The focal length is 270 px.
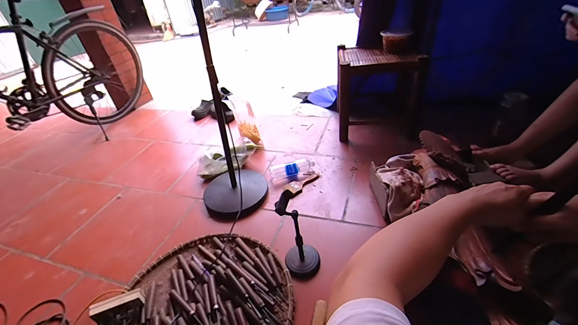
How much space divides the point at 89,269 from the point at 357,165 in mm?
1107

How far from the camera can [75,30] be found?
165.0cm

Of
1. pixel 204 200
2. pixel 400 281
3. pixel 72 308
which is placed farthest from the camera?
pixel 204 200

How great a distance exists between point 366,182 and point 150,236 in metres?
0.88

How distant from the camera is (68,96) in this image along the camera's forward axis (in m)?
1.63

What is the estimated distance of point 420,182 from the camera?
0.87m

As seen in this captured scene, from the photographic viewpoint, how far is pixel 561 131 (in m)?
0.99

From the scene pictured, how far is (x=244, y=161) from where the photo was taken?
1.31 meters

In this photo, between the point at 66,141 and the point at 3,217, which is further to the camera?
the point at 66,141

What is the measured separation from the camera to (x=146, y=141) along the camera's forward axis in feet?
5.58

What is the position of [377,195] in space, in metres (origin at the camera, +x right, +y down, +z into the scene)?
(0.336, 0.127, 1.016)

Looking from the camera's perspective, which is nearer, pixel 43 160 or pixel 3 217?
pixel 3 217

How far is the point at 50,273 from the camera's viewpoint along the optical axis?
932 mm

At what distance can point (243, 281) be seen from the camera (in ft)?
2.56

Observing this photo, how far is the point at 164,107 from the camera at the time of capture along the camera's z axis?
2.22 metres

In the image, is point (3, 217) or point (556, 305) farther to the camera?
point (3, 217)

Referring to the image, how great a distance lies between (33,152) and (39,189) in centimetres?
54.3

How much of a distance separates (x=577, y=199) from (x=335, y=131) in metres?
1.14

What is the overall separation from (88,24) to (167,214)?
4.787 ft

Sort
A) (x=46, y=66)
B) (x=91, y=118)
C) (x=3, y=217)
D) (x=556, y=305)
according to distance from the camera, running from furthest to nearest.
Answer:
(x=91, y=118)
(x=46, y=66)
(x=3, y=217)
(x=556, y=305)

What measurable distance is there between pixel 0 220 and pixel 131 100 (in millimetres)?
1116

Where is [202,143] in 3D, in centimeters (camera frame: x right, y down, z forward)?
(-51.8, -11.1, 159.0)

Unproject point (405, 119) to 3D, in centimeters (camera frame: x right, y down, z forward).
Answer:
(58.3, -21.5, 134.2)
